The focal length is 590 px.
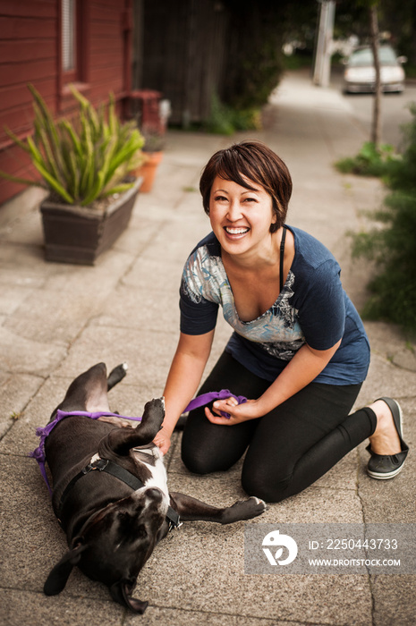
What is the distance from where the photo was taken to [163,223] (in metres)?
6.34

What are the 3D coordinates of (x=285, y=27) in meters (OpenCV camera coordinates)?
(1.93, -7.09, 14.68)

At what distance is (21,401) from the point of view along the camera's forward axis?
3.19m

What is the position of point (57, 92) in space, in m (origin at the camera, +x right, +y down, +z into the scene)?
(-1.70, -2.49, 6.68)

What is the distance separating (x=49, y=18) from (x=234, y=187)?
5.05m

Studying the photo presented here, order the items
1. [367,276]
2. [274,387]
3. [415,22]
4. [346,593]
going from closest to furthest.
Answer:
[346,593], [274,387], [367,276], [415,22]

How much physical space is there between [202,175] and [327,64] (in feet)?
81.7

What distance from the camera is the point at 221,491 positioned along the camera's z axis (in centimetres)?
269

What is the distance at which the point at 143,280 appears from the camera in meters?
4.88

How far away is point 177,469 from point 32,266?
8.99 ft

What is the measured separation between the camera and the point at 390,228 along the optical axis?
4781mm

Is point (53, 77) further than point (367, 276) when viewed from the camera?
Yes

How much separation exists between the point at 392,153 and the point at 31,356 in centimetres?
744

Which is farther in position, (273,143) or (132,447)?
(273,143)

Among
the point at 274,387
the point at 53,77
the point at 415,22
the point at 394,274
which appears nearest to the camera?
the point at 274,387

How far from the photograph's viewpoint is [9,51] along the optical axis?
5.37m

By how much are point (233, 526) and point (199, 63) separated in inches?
430

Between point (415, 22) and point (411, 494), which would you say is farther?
point (415, 22)

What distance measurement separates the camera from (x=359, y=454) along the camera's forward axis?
2.99 meters

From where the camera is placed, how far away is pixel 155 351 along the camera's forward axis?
380 cm

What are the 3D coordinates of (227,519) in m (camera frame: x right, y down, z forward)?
(0.08, 0.83, 2.38)

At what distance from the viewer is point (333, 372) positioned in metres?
2.68

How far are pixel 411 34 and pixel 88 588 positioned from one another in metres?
38.4
